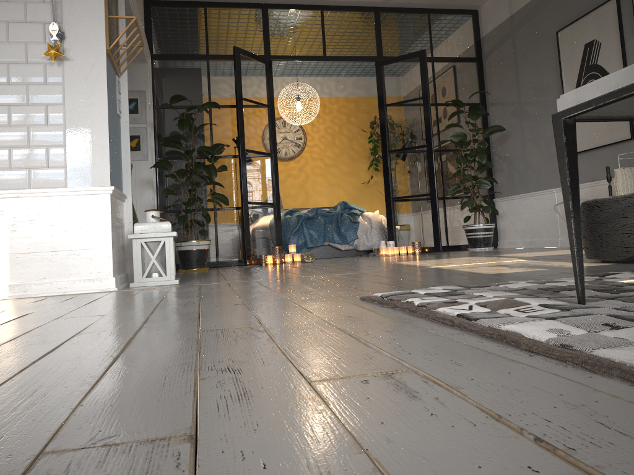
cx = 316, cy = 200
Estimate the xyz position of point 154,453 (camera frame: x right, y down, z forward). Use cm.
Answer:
(-16, 25, 55)

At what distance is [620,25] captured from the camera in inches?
181

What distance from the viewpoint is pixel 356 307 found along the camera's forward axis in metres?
1.63

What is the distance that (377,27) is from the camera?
6.60 m

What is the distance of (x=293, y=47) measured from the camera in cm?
637

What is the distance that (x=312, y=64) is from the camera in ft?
28.0

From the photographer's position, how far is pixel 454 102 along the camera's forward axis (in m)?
6.24

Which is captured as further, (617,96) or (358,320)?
(358,320)

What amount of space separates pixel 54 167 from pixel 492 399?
9.85ft

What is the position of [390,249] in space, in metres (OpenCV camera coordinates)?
(0.82, 0.55, 6.07)

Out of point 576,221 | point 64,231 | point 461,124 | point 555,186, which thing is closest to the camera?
point 576,221

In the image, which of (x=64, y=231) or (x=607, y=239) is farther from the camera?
(x=64, y=231)

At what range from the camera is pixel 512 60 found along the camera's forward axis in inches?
244

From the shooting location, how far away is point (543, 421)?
1.83 ft

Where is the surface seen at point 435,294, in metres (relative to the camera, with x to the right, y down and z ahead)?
(0.35, 0.28, 1.62)

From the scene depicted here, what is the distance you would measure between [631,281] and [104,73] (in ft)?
9.32

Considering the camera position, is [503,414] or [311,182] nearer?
[503,414]

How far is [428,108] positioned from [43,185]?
429 centimetres

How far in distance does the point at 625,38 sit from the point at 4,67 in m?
4.63

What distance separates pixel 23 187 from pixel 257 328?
2.29 metres

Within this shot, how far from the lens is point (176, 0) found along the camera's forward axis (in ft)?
20.1

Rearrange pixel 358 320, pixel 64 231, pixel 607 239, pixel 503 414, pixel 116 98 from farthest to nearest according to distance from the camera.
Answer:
1. pixel 116 98
2. pixel 64 231
3. pixel 607 239
4. pixel 358 320
5. pixel 503 414

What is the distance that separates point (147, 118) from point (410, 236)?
3.17 meters
